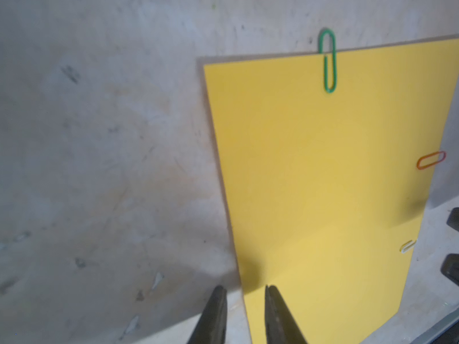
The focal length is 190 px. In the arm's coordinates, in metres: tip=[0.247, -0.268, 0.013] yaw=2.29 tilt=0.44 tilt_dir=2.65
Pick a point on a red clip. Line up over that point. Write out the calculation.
Red clip: pixel (441, 152)
Going straight down, the gripper lands at: (240, 291)
Gap right in the image ≈ 0.142 m
Gap up in the image ≈ 0.056 m
Image right, in the arm's axes = (cos(yaw), sin(yaw)) = (cos(2.29), sin(2.29)) = (-0.659, 0.752)
Image up, in the arm's axes = (-sin(yaw), cos(yaw)) = (-0.752, -0.659)
Move = gap right × image right + gap up × image up = 0.142 × (-0.659, 0.752) + 0.056 × (-0.752, -0.659) = (-0.136, 0.070) m
New position = tip + move = (0.247, -0.268) + (-0.136, 0.070) = (0.111, -0.198) m
Distance to move = √((-0.136)² + 0.070²) = 0.153 m
Lined up already (within 0.02 m)? 0.153 ≥ 0.02, so no
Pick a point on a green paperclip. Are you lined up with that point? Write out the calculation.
Green paperclip: pixel (326, 31)
Going straight down, the gripper lands at: (240, 291)
Gap right in the image ≈ 0.034 m
Gap up in the image ≈ 0.106 m
Image right, in the arm's axes = (cos(yaw), sin(yaw)) = (cos(2.29), sin(2.29)) = (-0.659, 0.752)
Image up, in the arm's axes = (-sin(yaw), cos(yaw)) = (-0.752, -0.659)
Move = gap right × image right + gap up × image up = 0.034 × (-0.659, 0.752) + 0.106 × (-0.752, -0.659) = (-0.102, -0.044) m
New position = tip + move = (0.247, -0.268) + (-0.102, -0.044) = (0.145, -0.312) m
Distance to move = √((-0.102)² + (-0.044)²) = 0.111 m
Lined up (within 0.02 m)? 0.111 ≥ 0.02, so no
